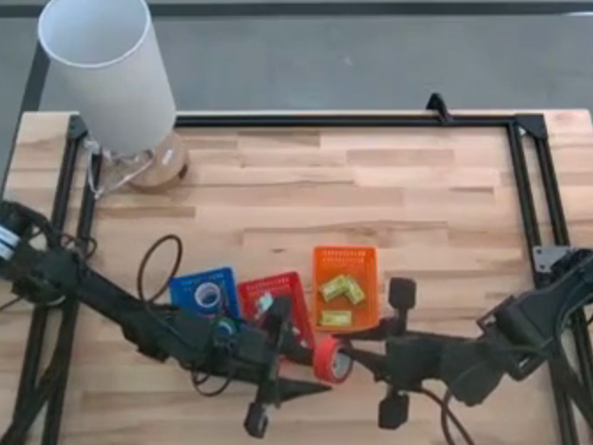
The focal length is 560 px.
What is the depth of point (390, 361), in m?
0.65
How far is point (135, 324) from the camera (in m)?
0.75
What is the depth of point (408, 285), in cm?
70.8
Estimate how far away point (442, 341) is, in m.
0.68
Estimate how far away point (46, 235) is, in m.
0.68
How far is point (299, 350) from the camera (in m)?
0.75
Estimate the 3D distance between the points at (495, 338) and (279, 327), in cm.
28.3
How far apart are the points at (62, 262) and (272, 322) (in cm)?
28.3
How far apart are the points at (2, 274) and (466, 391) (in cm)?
54.5
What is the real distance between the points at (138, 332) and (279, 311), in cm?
19.0
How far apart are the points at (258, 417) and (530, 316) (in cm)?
34.6
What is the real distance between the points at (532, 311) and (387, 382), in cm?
19.7
